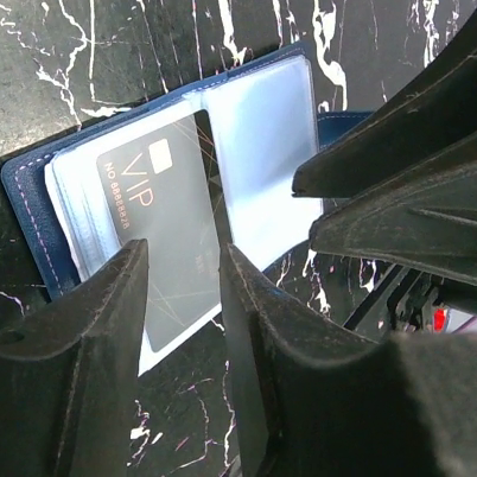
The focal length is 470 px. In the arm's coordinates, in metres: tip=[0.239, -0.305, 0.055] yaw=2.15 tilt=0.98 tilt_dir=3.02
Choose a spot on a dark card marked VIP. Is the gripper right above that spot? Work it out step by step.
Dark card marked VIP: pixel (164, 226)
Going straight down, the gripper lands at: (131, 236)
Error right in the picture ≈ 0.016 m
Error up in the picture ≈ 0.001 m
Picture right, in the arm's axes = (cos(yaw), sin(yaw)) = (cos(2.15), sin(2.15)) = (-0.547, 0.837)
Picture up, in the arm's axes = (-sin(yaw), cos(yaw)) = (-0.837, -0.547)
Move = error right × picture right + error up × picture up = 0.016 × (-0.547, 0.837) + 0.001 × (-0.837, -0.547) = (-0.010, 0.013) m
Goal = tip + move = (0.239, -0.305) + (-0.010, 0.013) = (0.229, -0.292) m
Distance to move = √((-0.010)² + 0.013²) = 0.016 m
Lined up (within 0.02 m)? 0.016 < 0.02, so yes
